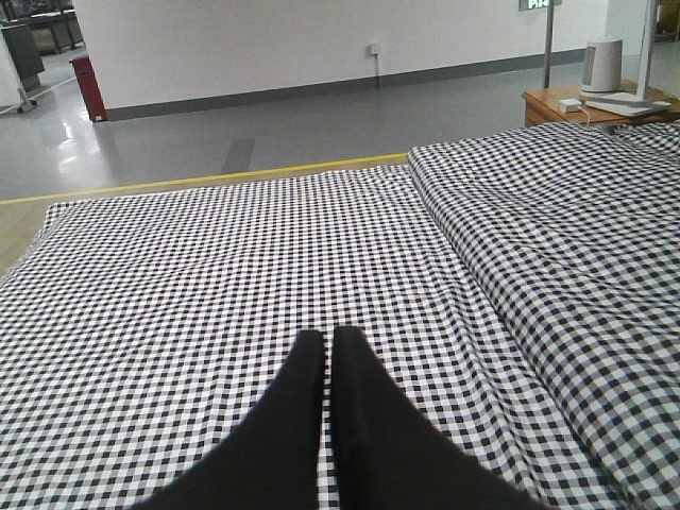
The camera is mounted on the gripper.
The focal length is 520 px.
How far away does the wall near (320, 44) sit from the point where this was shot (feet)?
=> 14.2
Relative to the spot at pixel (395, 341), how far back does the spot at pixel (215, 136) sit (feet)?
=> 9.7
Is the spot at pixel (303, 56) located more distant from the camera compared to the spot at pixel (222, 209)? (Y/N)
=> Y
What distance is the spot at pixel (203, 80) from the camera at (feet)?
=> 14.4
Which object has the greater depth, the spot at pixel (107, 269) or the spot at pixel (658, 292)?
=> spot at pixel (107, 269)
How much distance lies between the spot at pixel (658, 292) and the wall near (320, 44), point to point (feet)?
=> 13.1
